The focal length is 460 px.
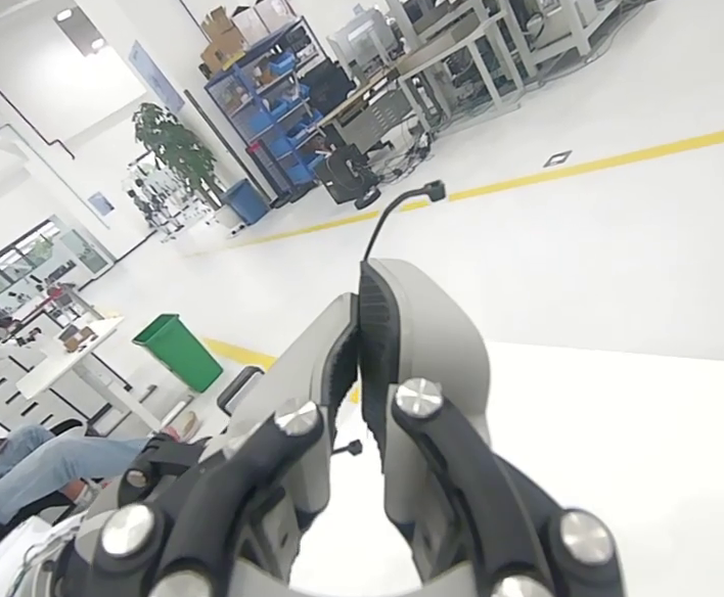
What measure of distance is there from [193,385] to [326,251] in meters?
1.356

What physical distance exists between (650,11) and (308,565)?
431.2 cm

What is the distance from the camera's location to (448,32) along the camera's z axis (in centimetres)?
357.0

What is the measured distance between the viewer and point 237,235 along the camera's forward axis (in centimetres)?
527.1

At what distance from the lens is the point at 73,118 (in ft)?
20.089

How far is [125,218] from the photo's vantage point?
20.757 feet

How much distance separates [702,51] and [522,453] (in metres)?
2.946

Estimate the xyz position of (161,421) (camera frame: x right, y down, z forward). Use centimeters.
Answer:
(-121.0, 73.6, 272.8)

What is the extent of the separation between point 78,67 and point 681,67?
273.75 inches

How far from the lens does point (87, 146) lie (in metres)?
6.121

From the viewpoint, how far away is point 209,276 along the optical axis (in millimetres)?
4579

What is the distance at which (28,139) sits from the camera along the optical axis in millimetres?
5898

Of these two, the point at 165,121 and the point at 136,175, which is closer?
the point at 165,121

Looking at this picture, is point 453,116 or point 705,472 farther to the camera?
point 453,116

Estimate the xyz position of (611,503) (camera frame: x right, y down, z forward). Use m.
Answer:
(0.196, 0.161, 0.364)

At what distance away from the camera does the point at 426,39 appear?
3.867 metres

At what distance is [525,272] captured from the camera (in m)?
1.873

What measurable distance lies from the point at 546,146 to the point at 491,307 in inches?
52.79

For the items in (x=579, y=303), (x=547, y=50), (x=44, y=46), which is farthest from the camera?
(x=44, y=46)

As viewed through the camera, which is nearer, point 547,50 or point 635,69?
point 635,69

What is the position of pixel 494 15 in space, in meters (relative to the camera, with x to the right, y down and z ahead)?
(1.010, -2.171, 3.447)

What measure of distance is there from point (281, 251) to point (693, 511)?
385.6 centimetres

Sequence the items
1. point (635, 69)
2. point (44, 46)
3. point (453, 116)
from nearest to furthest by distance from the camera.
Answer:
point (635, 69) → point (453, 116) → point (44, 46)
